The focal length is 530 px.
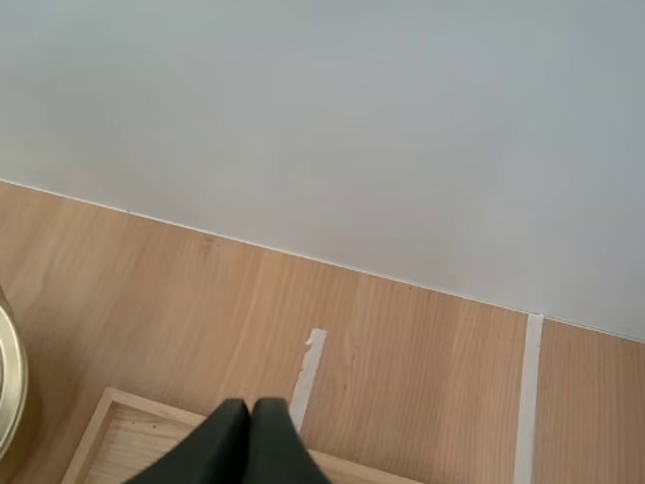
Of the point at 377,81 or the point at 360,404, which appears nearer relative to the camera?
the point at 377,81

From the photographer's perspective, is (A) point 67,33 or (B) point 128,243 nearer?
(A) point 67,33

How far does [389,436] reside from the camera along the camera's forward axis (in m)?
0.369

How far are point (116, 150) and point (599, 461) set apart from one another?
0.410m

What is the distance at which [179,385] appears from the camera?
0.382 metres

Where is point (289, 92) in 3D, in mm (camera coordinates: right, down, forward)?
(-18, -80, 289)

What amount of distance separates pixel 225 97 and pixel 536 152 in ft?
0.564

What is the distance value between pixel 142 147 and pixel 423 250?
21.2 centimetres

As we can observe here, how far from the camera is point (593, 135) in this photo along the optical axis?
261 millimetres

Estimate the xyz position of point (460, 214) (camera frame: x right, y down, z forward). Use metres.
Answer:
(0.088, -0.017, 0.341)

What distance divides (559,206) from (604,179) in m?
0.032

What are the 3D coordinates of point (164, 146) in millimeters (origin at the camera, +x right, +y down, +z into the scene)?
(-107, -64, 361)

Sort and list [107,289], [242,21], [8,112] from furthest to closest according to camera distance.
[107,289] → [8,112] → [242,21]

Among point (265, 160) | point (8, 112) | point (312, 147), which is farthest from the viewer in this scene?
point (8, 112)

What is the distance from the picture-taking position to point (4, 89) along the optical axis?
13.86 inches

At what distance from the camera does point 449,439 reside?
36.9 centimetres

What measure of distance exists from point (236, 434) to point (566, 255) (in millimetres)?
309

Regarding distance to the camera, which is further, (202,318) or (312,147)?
(202,318)

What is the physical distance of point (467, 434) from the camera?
37.2cm

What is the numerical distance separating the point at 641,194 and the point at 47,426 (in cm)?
40.6

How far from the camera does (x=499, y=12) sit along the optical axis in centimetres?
22.1

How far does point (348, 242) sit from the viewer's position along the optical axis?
1.331 feet

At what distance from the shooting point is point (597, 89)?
0.239 metres
